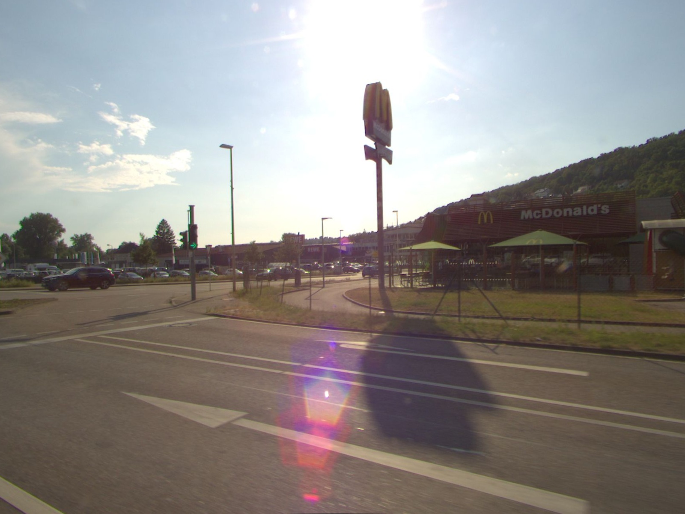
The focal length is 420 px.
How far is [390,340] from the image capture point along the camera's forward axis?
859cm

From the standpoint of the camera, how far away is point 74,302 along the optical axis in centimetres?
1874

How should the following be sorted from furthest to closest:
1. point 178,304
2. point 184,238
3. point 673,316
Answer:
point 184,238
point 178,304
point 673,316

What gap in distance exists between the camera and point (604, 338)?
7.94 metres

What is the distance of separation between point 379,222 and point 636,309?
14.2 m

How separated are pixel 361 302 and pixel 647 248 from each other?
16.3 m

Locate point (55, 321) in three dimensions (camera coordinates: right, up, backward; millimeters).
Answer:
(-8156, -1766, -11773)

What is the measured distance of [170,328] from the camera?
10.5 m

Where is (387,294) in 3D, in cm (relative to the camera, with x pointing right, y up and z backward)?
(244, -193, -2282)

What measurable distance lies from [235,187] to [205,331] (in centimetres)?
1500

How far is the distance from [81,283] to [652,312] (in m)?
33.2

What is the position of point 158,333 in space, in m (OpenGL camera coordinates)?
(-4.30, -1.70, -9.69)

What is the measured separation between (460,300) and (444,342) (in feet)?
33.6

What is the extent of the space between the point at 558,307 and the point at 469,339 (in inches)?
317

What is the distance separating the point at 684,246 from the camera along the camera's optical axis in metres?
19.4

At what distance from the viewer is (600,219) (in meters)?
29.0

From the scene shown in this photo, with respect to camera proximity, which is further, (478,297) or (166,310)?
(478,297)

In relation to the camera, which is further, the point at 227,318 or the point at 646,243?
the point at 646,243

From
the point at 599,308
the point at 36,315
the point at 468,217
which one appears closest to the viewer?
the point at 36,315

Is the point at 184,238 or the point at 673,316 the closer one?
the point at 673,316

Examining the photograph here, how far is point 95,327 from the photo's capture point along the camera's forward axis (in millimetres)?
10638

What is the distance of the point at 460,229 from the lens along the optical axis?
33.9 metres

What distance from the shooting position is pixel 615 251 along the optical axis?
96.9ft
